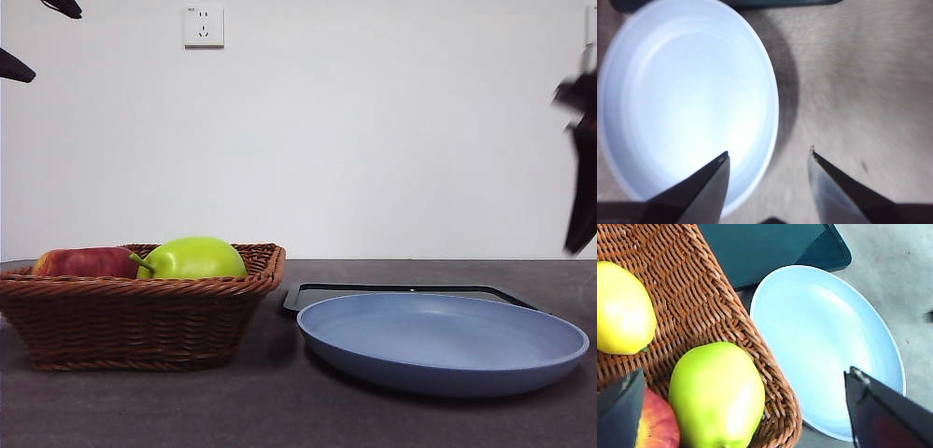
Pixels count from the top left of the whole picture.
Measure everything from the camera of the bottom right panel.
With depth held fixed, what translation aligns the gripper with the green pear at pixel (715, 397)?

left by 2.0cm, down by 9.0cm

For this image, determine the depth of the lemon at pixel (611, 307).

30.0cm

By how much, and which way, is the lemon at pixel (611, 307) off to the side of the gripper?

left by 9.5cm

Report the depth value at the plate at pixel (823, 343).

47.9cm

How far ahead of your fingertips is the green pear at pixel (715, 397), counting only the way the gripper faces?

12.6cm

To grab the plate at pixel (823, 343), do I steer left or right?

right

